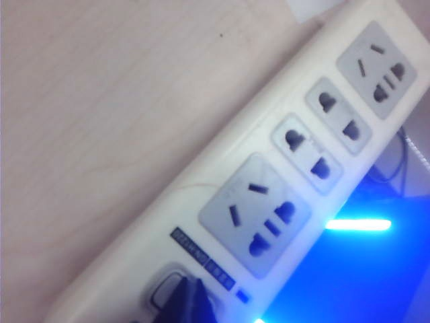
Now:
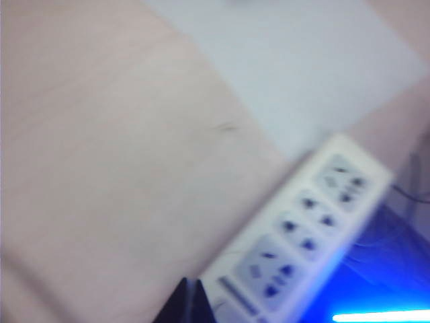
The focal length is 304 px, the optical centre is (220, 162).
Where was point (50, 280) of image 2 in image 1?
out of view
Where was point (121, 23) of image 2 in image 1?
out of view
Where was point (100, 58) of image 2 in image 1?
out of view
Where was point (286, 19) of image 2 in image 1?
out of view
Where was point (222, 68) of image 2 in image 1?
out of view
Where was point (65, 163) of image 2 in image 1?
out of view
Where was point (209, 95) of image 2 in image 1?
out of view
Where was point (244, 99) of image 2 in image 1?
out of view
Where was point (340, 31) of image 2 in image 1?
out of view
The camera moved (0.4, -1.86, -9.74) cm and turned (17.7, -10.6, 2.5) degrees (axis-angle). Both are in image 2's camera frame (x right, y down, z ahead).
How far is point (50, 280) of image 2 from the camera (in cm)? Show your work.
Match in image 1: out of view, so can't triangulate
Depth ≈ 20.8 cm
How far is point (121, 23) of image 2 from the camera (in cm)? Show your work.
Match in image 1: out of view, so can't triangulate
Depth ≈ 29.3 cm
